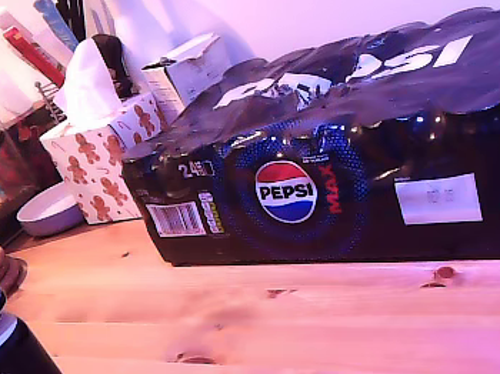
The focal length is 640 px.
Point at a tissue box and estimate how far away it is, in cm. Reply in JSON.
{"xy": [85, 156], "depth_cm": 77.1}
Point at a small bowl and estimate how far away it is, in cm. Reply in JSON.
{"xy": [53, 213], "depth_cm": 87.9}
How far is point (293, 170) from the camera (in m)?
0.526
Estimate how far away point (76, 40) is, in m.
0.803
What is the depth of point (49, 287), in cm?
73.2
